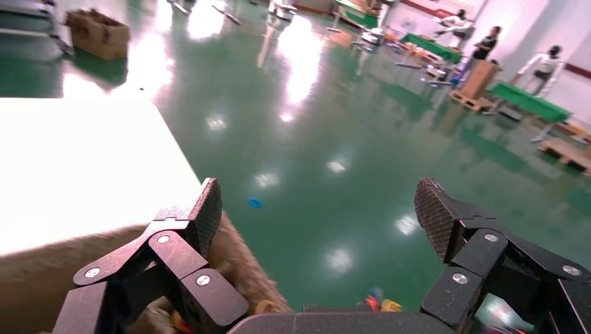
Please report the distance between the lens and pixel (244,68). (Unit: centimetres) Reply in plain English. It's roughly 345 cm from the lens.
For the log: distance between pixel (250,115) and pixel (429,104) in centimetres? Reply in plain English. About 329 cm apart.
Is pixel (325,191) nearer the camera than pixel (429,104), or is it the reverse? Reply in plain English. Pixel (325,191) sits closer.
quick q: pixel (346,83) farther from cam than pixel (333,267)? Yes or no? Yes.
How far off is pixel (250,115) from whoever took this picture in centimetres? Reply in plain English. It's about 266 cm away.
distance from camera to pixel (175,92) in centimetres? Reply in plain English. It's roughly 255 cm from the lens.
